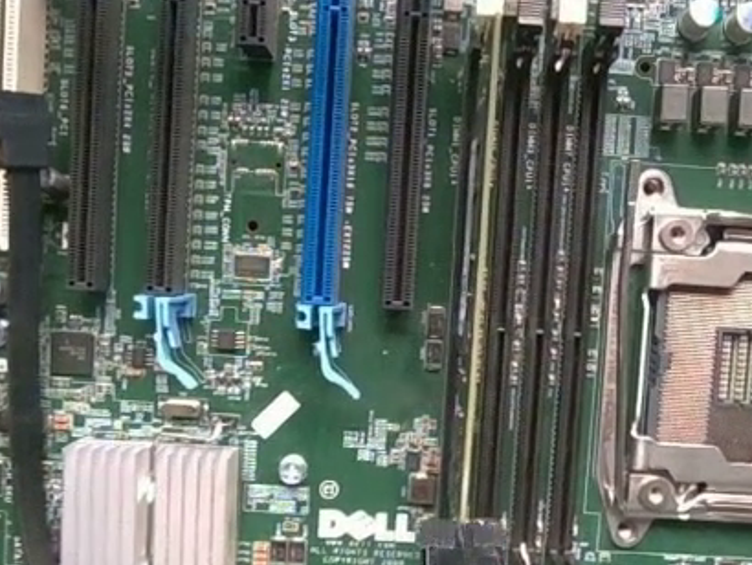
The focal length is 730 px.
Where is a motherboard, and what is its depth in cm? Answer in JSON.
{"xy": [472, 186], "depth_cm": 19.2}
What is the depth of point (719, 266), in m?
0.191
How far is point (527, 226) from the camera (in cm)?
19.5
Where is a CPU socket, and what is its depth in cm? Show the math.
Pixel: (745, 318)
Opposite edges: (733, 522), (750, 214)
Apparent span = √((750 - 733)² + (522 - 214)²) = 308 px
Real span ≈ 8.4 cm
Depth = focal length · real span / apparent span = 730 · 8.4 / 308 = 19.9 cm
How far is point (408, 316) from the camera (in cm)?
19.6
